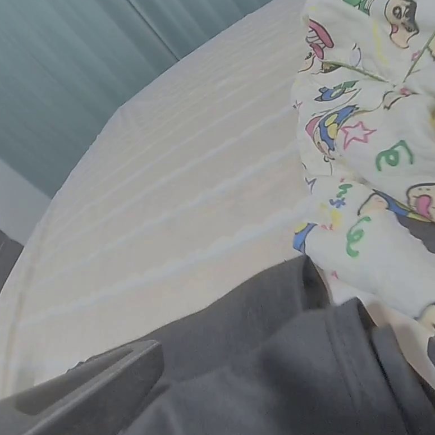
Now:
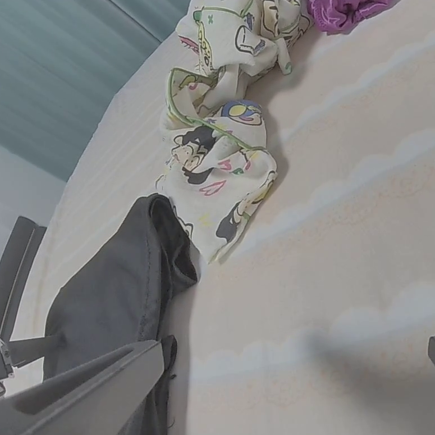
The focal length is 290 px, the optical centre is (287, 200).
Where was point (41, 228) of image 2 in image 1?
[14, 245]
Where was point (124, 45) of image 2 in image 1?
[137, 58]
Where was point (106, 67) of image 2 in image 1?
[112, 78]
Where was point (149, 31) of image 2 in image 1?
[168, 46]
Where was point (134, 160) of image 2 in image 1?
[186, 187]
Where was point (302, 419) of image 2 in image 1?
out of view
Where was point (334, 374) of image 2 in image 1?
out of view
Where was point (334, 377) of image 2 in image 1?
out of view
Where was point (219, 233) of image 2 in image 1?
out of view
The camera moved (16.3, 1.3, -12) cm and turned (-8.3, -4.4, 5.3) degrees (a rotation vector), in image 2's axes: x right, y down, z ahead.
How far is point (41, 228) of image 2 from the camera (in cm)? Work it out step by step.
Match in image 1: (14, 245)
Lens distortion: too large to triangulate
Estimated depth: about 187.8 cm
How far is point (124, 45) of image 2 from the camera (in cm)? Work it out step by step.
Match in image 1: (137, 58)
Lens distortion: too large to triangulate
Estimated depth: about 144.3 cm
